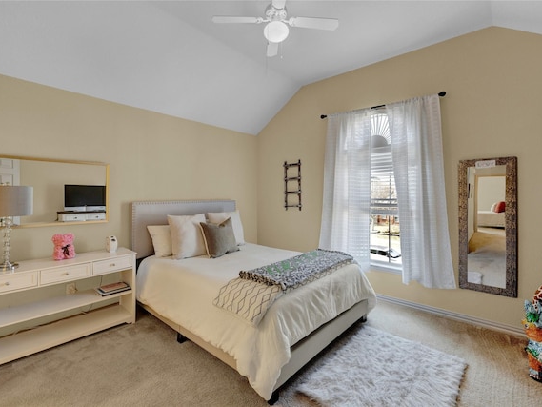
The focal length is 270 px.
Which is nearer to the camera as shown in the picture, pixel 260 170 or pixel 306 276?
pixel 306 276

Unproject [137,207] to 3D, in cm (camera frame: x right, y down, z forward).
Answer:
(-157, 4, 309)

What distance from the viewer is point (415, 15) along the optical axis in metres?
2.52

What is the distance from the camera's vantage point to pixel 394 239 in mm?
3544

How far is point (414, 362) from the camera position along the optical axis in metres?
2.17

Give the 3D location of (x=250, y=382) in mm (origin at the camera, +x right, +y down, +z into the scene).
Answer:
(-138, 1147, 1710)

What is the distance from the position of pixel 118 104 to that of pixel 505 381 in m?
4.29

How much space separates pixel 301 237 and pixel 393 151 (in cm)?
179

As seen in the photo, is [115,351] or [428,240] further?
[428,240]

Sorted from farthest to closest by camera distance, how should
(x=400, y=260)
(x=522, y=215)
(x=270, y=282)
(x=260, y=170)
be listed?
(x=260, y=170)
(x=400, y=260)
(x=522, y=215)
(x=270, y=282)

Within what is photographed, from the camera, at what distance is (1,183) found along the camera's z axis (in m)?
2.24

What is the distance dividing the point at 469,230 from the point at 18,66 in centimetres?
455

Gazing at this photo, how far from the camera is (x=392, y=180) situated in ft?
11.3

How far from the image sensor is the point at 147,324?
2.74m

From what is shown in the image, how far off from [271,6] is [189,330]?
2639 mm

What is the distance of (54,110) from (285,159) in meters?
2.96

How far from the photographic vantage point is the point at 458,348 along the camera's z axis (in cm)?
241

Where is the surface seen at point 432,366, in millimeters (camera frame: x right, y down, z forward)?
(1252, 1264, 2121)

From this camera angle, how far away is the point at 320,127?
393 cm

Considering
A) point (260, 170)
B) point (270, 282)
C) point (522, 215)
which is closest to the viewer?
point (270, 282)

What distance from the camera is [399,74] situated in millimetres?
3251

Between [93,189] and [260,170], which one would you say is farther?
[260,170]

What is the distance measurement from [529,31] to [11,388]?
5095 millimetres
